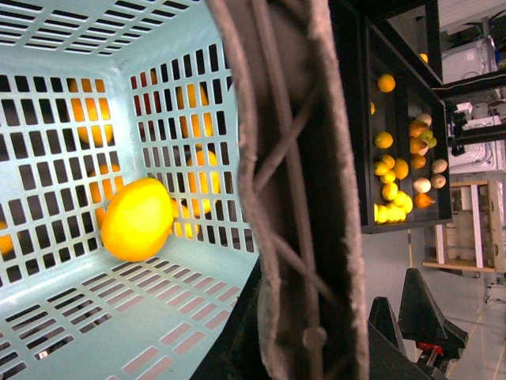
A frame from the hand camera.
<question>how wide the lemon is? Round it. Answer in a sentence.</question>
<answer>The true width of the lemon is 6 cm.</answer>
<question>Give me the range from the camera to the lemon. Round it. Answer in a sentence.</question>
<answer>The lemon lies at roughly 29 cm from the camera.</answer>
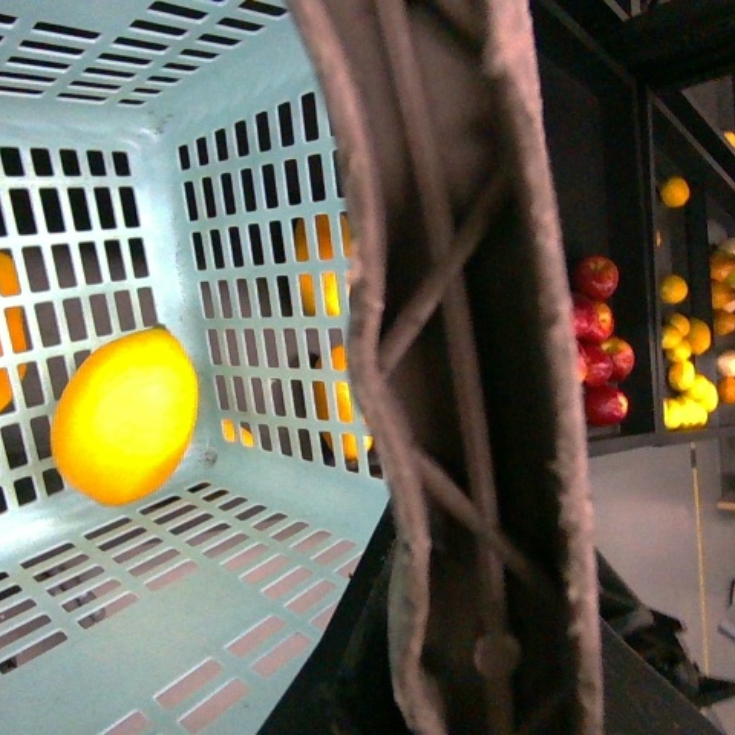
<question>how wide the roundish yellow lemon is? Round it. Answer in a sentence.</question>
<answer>The true width of the roundish yellow lemon is 7 cm.</answer>
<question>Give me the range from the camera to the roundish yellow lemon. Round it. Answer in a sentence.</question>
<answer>The roundish yellow lemon lies at roughly 28 cm from the camera.</answer>
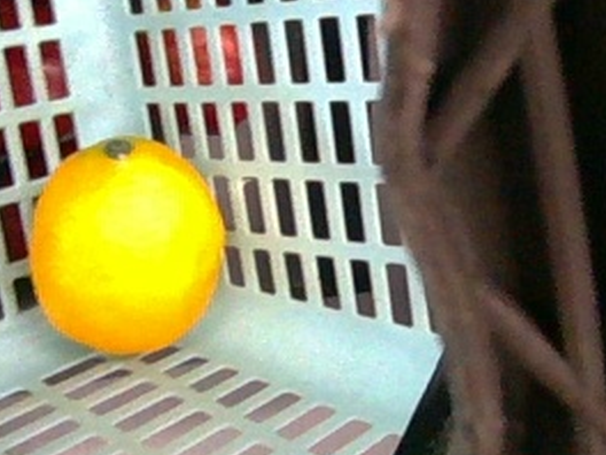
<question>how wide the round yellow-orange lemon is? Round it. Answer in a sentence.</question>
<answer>The true width of the round yellow-orange lemon is 6 cm.</answer>
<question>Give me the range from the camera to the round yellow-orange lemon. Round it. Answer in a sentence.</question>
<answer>The round yellow-orange lemon lies at roughly 30 cm from the camera.</answer>
